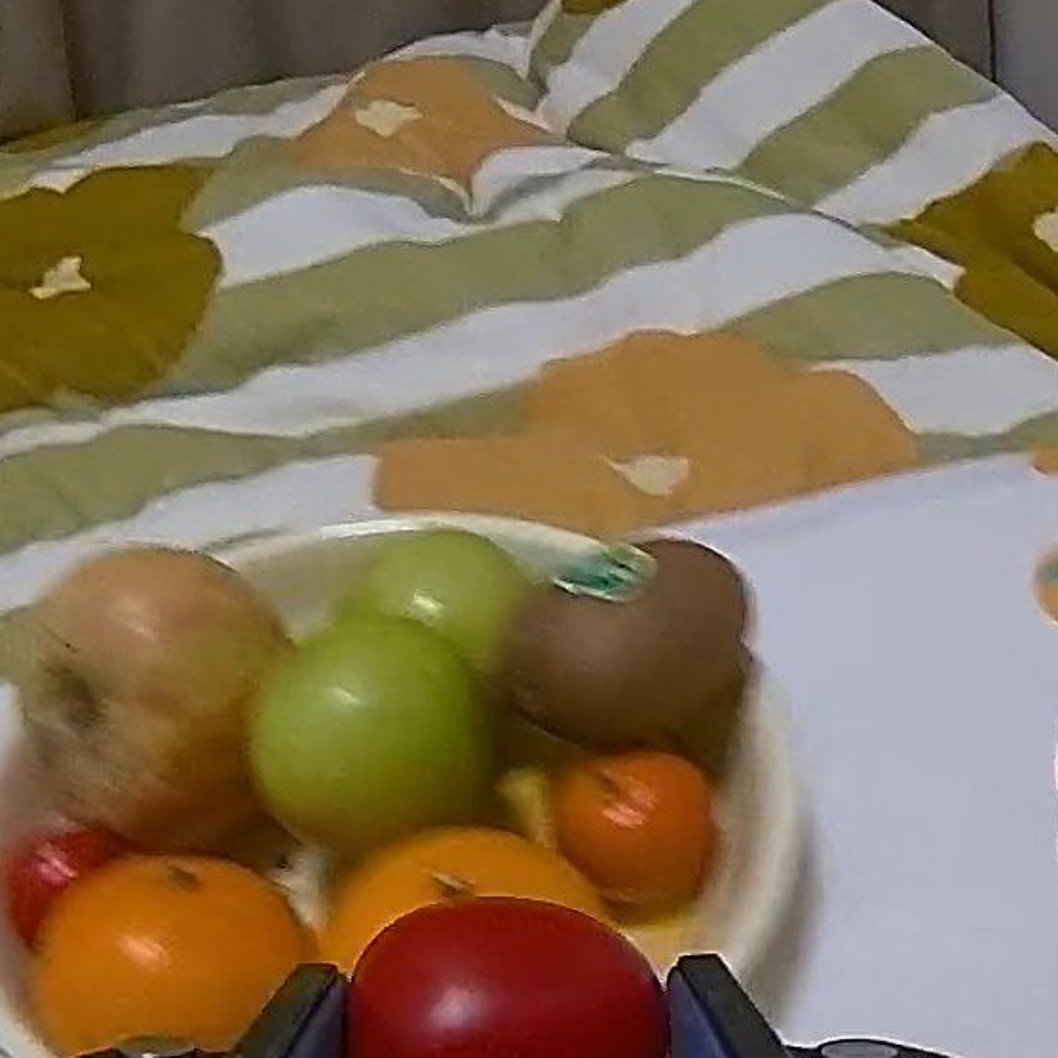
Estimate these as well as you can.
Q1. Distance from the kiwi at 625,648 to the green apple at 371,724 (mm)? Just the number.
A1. 59

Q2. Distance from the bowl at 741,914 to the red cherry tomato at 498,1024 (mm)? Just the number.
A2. 160

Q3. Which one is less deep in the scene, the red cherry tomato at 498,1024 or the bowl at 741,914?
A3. red cherry tomato

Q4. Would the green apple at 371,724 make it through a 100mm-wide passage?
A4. Yes.

